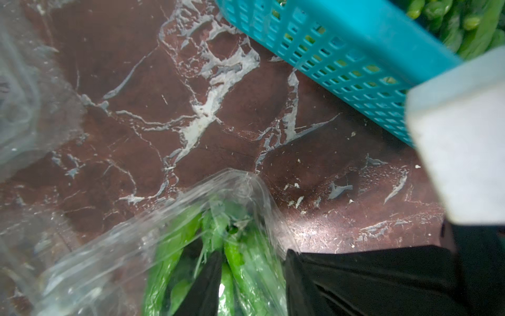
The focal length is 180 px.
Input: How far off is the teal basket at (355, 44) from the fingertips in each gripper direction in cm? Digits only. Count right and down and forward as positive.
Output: (4.8, -9.5, 3.2)
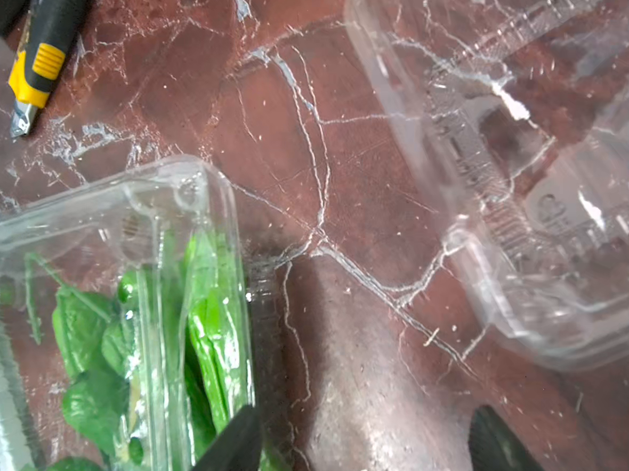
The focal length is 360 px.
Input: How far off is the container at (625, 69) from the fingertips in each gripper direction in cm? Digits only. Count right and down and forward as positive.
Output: (10.6, -7.3, 9.4)
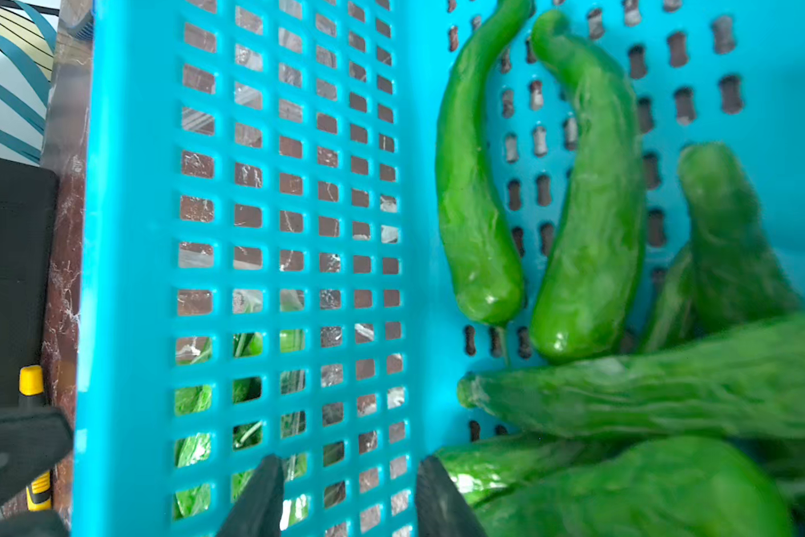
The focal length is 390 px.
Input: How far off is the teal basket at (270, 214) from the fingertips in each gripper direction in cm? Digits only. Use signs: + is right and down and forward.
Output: (-2.5, -4.5, 5.2)
